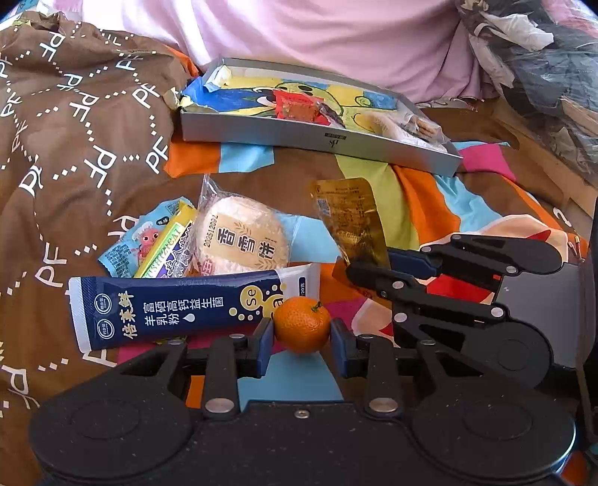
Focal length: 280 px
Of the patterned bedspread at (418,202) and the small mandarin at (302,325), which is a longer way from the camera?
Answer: The patterned bedspread.
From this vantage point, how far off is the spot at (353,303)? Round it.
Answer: 23 centimeters.
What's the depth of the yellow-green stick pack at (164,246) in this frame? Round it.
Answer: 18 centimeters.
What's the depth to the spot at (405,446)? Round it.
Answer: 5 centimeters.
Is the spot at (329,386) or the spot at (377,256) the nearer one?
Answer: The spot at (329,386).
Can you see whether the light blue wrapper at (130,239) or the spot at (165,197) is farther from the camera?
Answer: The spot at (165,197).
